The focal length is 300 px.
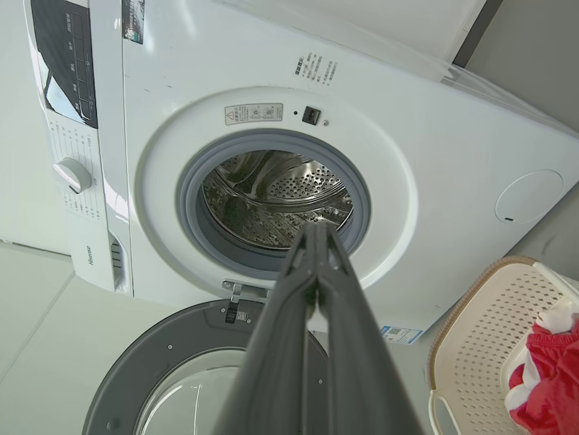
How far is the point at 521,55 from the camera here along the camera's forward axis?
650 millimetres

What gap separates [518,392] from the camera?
1.372ft

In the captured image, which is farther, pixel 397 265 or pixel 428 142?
pixel 397 265

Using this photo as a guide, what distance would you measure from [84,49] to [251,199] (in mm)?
637

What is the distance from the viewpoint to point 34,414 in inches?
40.67

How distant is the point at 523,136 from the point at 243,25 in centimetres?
40.9

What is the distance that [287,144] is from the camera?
1.460ft

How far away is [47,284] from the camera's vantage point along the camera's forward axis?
132.5 centimetres

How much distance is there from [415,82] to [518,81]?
500 millimetres

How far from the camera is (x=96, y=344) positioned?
1.218 meters

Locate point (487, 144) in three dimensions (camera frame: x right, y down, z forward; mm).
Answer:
(287, -106, 411)

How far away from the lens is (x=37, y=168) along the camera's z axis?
3.639 ft

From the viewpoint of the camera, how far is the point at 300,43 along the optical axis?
343 mm

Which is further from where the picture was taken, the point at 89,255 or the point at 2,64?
the point at 2,64

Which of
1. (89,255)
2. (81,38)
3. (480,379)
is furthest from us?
(89,255)

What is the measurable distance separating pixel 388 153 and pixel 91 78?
0.412m

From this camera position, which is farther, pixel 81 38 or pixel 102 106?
pixel 102 106

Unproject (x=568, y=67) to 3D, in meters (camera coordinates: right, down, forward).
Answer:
(0.549, -0.296, 0.526)

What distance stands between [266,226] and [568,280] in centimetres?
71.4

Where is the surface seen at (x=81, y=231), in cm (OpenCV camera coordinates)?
(-38.4, 2.5, 57.2)

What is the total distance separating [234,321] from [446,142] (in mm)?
508

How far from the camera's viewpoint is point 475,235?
523 mm

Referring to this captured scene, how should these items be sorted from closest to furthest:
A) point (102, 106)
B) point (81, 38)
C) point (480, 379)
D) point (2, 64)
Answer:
point (81, 38) < point (102, 106) < point (480, 379) < point (2, 64)
